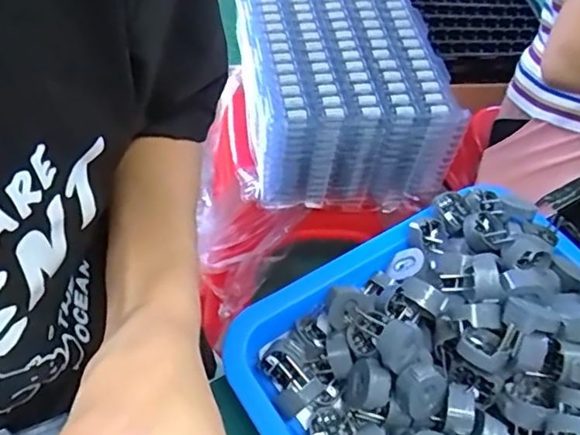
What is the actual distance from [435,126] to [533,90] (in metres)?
0.205

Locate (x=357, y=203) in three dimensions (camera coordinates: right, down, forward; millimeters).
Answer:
(94, -20, 777)

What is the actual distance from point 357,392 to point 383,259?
0.337ft

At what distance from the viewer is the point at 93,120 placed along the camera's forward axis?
10.03 inches

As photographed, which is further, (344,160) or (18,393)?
(344,160)

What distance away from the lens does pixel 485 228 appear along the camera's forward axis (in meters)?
0.397

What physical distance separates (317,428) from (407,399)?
5.6 cm

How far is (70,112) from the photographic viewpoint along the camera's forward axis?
0.236 meters

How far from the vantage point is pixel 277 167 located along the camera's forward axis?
2.246 feet

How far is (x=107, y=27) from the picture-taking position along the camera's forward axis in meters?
0.235

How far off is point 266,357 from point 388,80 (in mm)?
443

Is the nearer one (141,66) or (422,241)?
(141,66)

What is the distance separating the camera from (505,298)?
325 mm

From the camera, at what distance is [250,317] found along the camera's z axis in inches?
13.39

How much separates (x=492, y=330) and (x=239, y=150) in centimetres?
54.8

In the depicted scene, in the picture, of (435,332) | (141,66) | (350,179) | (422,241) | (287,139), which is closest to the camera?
(141,66)

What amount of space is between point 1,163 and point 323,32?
0.585 m

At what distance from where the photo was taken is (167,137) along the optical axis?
348mm

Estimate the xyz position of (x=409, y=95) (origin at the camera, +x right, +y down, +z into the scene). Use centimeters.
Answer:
(14.3, -14.6, 66.4)

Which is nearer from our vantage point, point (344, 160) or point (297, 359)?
point (297, 359)

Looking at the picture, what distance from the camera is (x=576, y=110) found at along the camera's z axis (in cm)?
72.1

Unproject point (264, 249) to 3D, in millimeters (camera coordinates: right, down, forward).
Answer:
(-38, 46, 825)

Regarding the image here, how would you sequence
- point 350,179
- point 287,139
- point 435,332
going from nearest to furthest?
point 435,332 < point 287,139 < point 350,179
